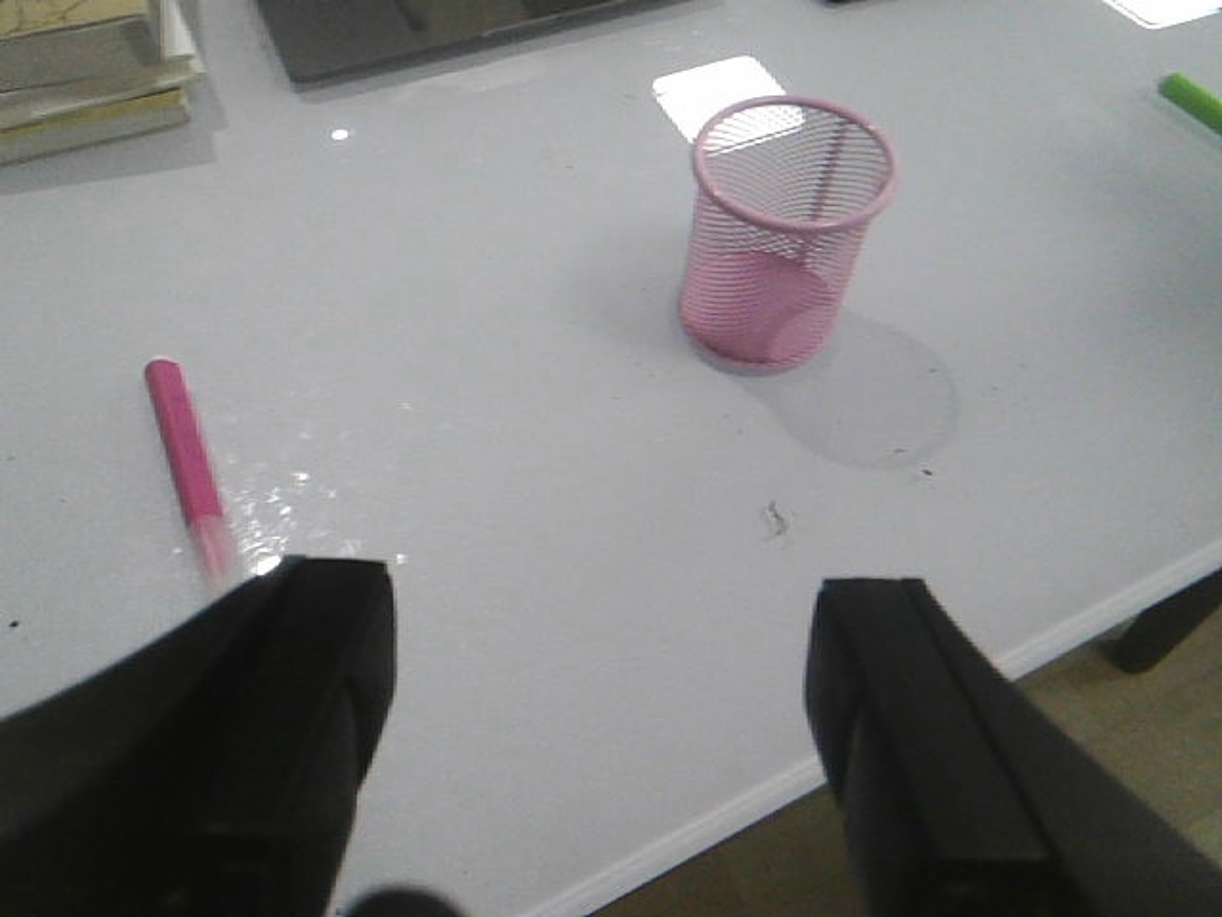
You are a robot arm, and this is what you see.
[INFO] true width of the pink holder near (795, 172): 7 cm
